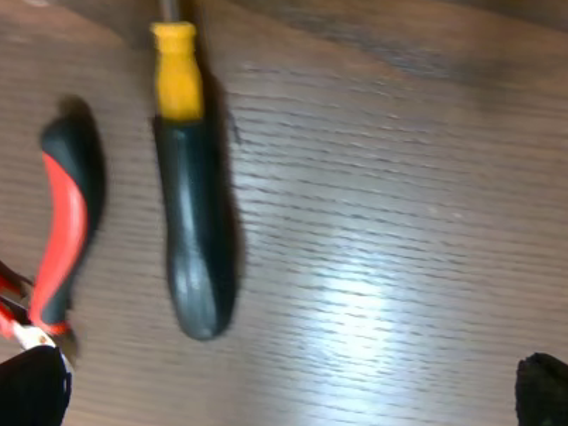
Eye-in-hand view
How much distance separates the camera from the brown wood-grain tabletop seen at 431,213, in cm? ~14.7 centimetres
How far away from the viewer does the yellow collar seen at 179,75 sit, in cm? ~12.1 centimetres
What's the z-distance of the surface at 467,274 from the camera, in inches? ~6.2 inches
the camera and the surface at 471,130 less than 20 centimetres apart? yes
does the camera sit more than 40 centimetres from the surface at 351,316 no
